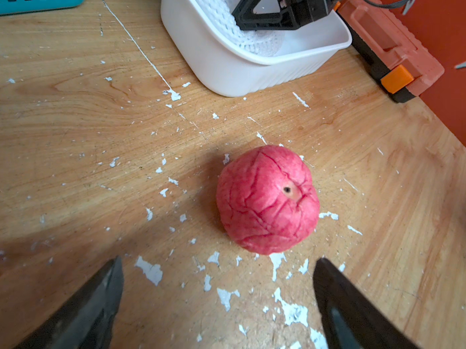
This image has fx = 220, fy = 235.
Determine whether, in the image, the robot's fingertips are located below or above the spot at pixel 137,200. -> below
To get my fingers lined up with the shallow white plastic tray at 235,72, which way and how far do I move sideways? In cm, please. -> right by 1.4
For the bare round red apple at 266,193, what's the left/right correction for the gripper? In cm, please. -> right by 2.7
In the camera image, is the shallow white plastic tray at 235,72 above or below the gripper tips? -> above
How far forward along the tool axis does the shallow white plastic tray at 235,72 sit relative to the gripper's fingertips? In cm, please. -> 14.6
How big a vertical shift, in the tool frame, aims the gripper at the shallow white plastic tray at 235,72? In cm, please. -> up by 5.0
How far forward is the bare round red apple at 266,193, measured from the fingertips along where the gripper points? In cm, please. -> 4.4
